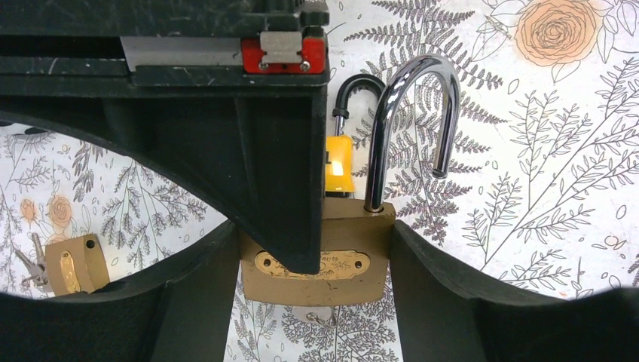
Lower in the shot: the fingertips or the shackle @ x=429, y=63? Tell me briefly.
The fingertips are lower in the shot.

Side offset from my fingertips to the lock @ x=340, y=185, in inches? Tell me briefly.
Should be 0.5 inches to the right.

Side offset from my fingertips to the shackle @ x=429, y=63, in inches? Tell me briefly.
Should be 1.7 inches to the right.

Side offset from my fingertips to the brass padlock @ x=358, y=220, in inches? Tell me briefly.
Should be 0.7 inches to the right.

